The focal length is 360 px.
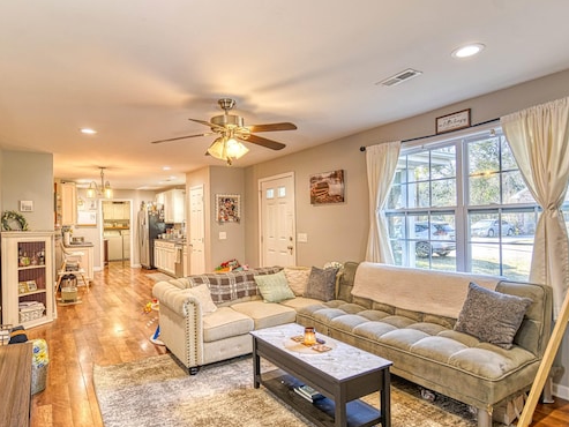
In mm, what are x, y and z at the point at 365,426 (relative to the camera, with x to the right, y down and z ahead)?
(490, 1309, 2213)

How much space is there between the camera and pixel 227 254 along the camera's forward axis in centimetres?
659

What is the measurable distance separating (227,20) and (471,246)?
293 centimetres

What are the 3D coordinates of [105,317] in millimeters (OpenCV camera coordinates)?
(-2556, 1493, 4916)

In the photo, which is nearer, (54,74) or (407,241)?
(54,74)

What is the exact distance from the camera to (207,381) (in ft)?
9.78

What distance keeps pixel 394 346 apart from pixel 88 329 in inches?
147

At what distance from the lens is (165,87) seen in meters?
2.76

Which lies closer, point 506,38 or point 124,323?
point 506,38

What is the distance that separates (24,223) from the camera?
477 centimetres

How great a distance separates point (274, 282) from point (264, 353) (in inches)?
55.8

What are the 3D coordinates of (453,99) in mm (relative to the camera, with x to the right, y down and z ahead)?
(1519, -1028, 3449)

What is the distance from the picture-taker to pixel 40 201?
5.06 m

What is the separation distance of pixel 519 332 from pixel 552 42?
1943 millimetres

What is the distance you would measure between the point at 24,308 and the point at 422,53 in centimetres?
530

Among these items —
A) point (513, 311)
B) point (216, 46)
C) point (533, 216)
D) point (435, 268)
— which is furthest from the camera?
point (435, 268)

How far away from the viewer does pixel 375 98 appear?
3294 mm

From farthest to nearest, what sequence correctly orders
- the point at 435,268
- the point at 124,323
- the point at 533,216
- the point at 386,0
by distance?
the point at 124,323, the point at 435,268, the point at 533,216, the point at 386,0

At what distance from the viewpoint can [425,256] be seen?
12.9 feet

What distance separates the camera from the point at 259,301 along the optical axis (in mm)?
4035

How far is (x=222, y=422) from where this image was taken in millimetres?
2362

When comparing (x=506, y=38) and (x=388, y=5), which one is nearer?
(x=388, y=5)

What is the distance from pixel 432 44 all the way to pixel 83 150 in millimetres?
4560
